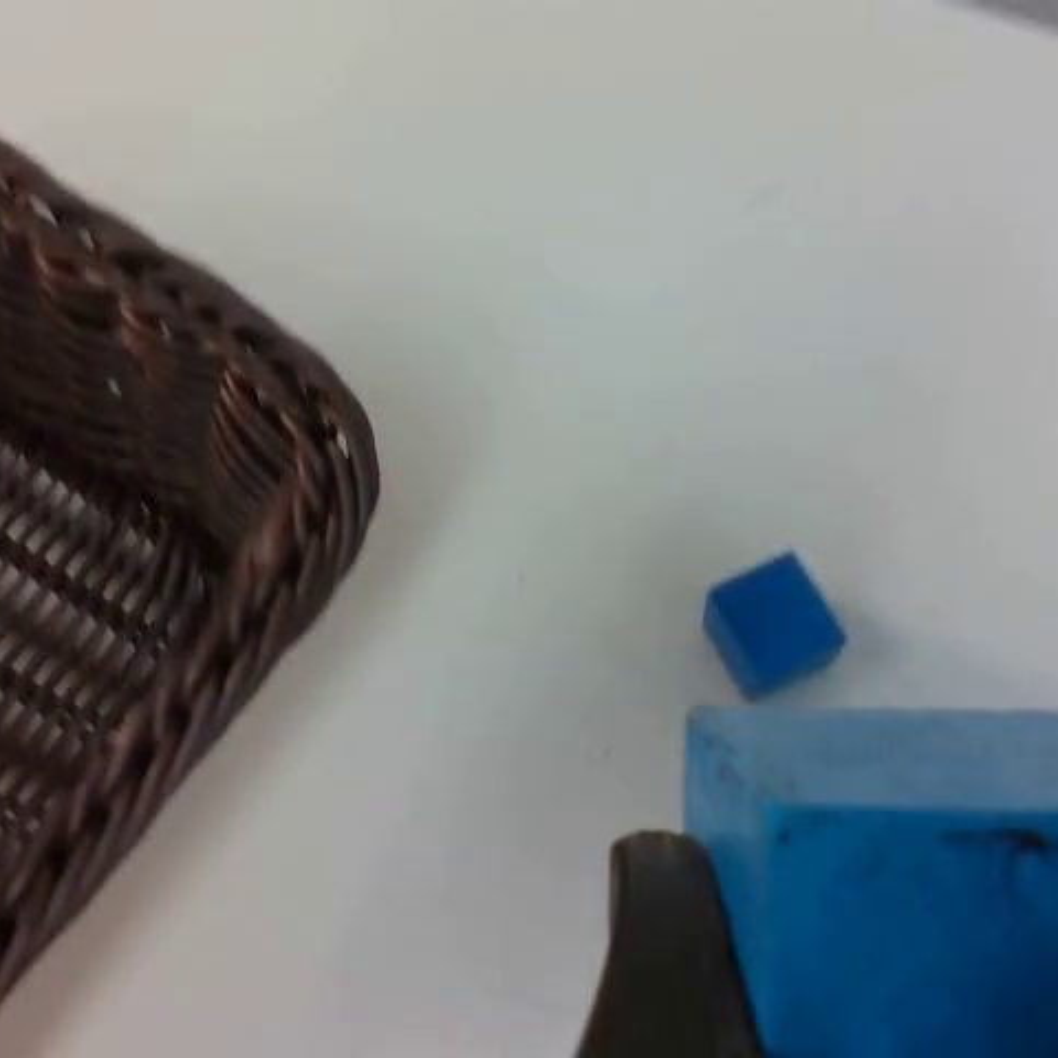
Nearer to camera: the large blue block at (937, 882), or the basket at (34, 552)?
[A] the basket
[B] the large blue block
[B]
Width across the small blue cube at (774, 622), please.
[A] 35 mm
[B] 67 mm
[A]
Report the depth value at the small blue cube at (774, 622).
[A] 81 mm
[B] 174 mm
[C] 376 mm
[C]
